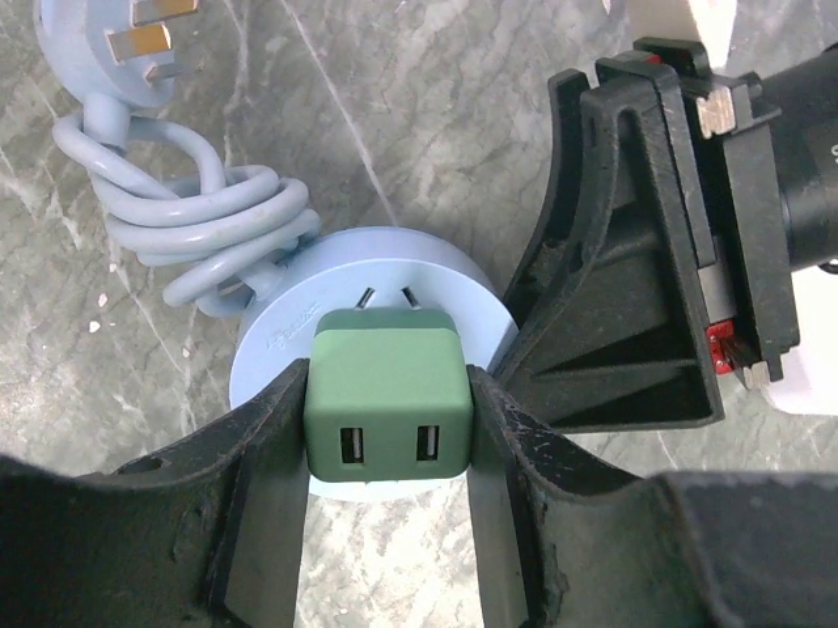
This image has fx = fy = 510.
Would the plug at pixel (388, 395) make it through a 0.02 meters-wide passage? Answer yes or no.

No.

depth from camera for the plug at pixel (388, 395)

0.118 meters.

